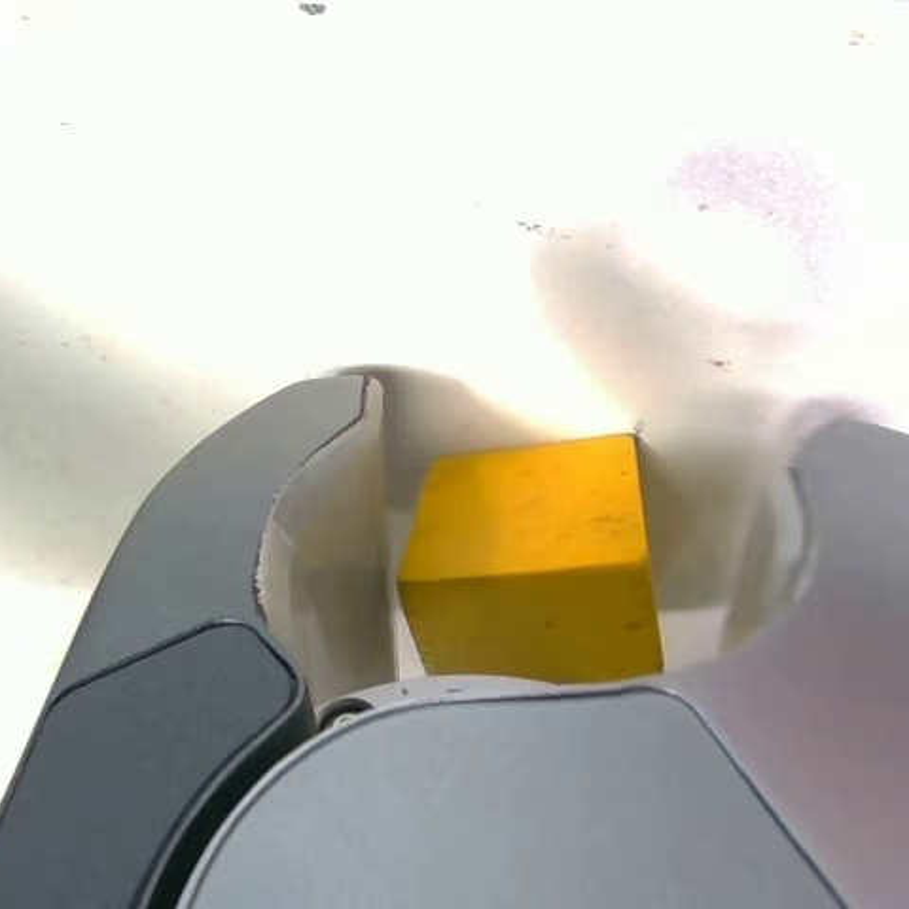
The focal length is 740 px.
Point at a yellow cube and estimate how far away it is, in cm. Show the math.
Position in the image: (527, 569)
Edges: (401, 584), (649, 553)
Apparent size = sqrt((649 - 401)^2 + (584 - 553)^2) = 250 px
True size ≈ 3.9 cm
Depth = focal length * true size / apparent size = 740 * 3.9 / 250 = 11.5 cm
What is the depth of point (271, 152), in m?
0.129
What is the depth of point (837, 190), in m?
0.113
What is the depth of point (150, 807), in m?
0.060
